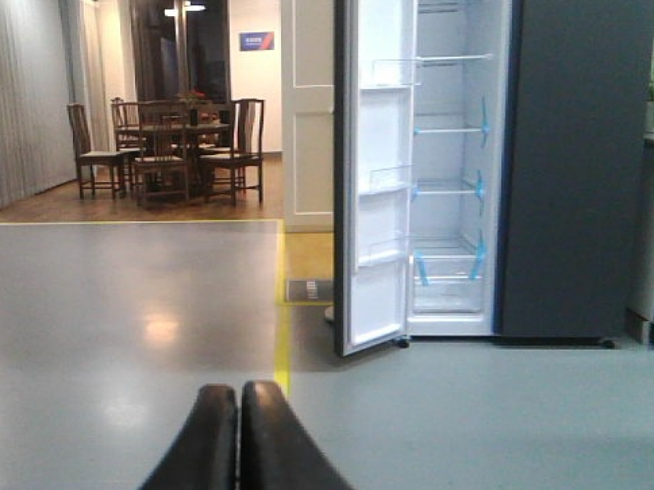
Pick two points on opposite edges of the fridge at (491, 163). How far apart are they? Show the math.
Real size ~ 113.9 cm
Opposite edges: (336, 163), (640, 164)
Size in pixels = sqrt((640 - 336)**2 + (164 - 163)**2) = 304 px
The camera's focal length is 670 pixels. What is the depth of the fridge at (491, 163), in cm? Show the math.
Depth = focal length * real size / size in pixels = 670 * 113.9 / 304 = 251.0 cm
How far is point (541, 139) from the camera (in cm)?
247.2
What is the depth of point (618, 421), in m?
2.036
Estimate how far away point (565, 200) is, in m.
2.520
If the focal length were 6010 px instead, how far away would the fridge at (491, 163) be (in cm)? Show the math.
Depth = focal length * real size / size in pixels = 6010 * 113.9 / 304 = 2251.8 cm
